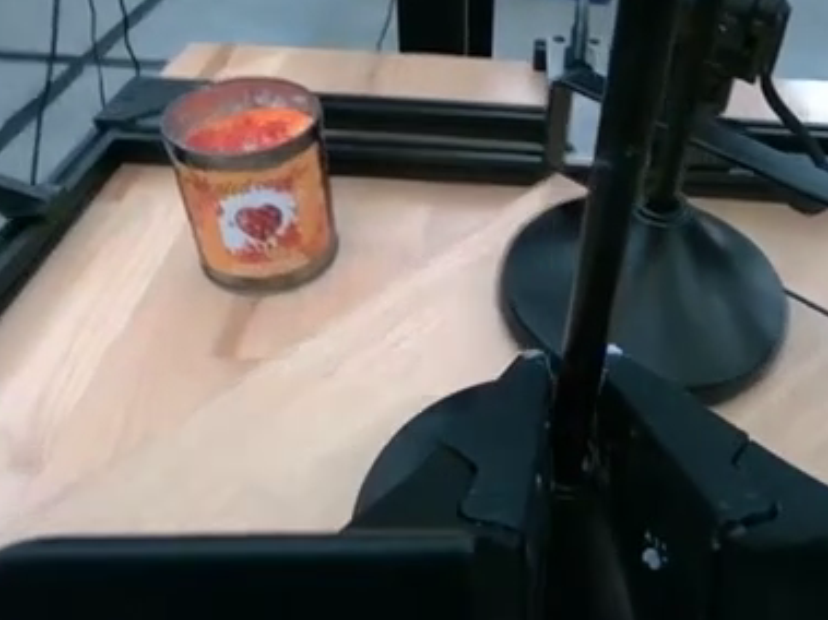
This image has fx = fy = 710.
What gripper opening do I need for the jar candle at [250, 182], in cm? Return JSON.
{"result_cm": 7.0}
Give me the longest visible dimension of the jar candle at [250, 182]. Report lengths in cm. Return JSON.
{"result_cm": 11.4}
